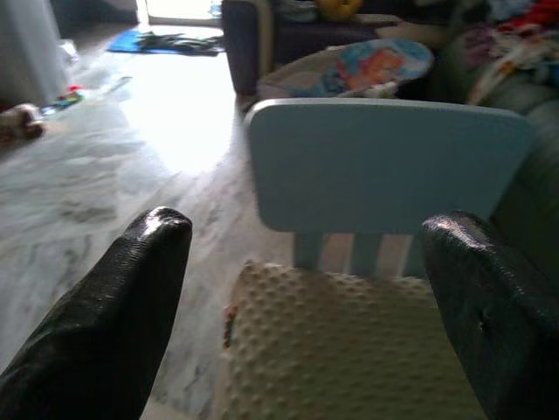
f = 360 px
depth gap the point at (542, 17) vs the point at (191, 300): 16 centimetres.
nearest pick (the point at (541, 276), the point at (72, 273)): The point at (541, 276).
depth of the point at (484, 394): 7 centimetres.
